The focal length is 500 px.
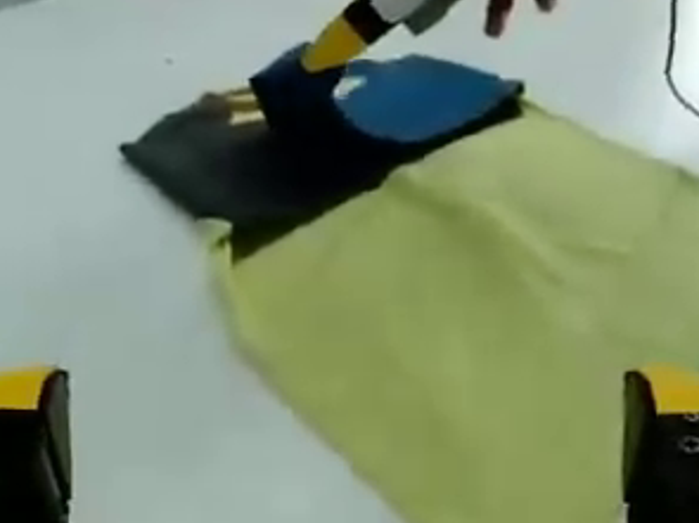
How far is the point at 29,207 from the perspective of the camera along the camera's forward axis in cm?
31.1

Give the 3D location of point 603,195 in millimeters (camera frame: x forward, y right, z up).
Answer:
(340, 189, 42)

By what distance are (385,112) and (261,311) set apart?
0.754 feet

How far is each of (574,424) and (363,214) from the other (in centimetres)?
18.2

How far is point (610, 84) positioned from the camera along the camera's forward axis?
50.3 centimetres

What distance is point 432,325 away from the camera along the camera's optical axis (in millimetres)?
256

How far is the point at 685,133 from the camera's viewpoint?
41.9 centimetres

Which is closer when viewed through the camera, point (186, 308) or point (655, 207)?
point (186, 308)

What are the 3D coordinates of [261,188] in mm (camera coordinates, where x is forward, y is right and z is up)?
(329, -58, 48)

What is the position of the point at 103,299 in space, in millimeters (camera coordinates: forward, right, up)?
(259, -137, -27)

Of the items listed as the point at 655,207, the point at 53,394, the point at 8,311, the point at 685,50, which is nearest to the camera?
the point at 53,394

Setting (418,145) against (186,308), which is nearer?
(186,308)

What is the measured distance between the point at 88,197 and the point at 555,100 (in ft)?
1.424

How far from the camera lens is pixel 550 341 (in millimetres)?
245

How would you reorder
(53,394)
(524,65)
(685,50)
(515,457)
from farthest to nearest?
(685,50) > (524,65) > (515,457) > (53,394)

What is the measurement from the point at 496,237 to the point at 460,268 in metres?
0.037

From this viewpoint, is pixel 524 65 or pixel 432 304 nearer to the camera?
pixel 432 304

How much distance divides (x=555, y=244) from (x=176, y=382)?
23.3cm

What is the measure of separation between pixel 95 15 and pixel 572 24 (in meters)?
0.783

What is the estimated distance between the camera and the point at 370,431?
8.32 inches

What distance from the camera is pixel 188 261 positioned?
0.935 feet

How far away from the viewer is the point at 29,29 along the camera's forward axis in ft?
2.066

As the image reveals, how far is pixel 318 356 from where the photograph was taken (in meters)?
0.241
